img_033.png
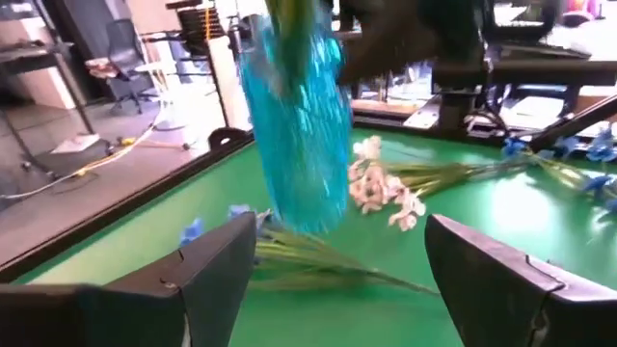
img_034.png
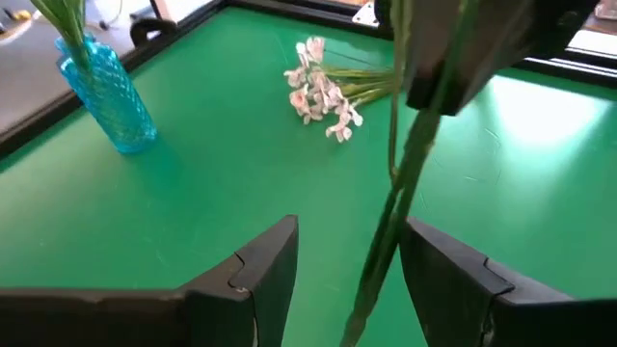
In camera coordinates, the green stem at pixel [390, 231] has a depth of 9.9 centimeters.
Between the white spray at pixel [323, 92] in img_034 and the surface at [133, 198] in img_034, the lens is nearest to the surface at [133, 198] in img_034.
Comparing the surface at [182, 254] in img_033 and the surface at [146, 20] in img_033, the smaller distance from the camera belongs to the surface at [182, 254] in img_033.
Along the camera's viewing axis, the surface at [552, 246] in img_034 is 30.1 centimeters out.
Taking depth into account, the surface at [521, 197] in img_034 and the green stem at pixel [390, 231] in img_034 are 31.4 centimeters apart.
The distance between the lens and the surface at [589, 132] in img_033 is 47.1 centimeters.
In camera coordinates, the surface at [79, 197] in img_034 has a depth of 33.6 centimeters.
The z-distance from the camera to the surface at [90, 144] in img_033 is 299.3 centimeters.
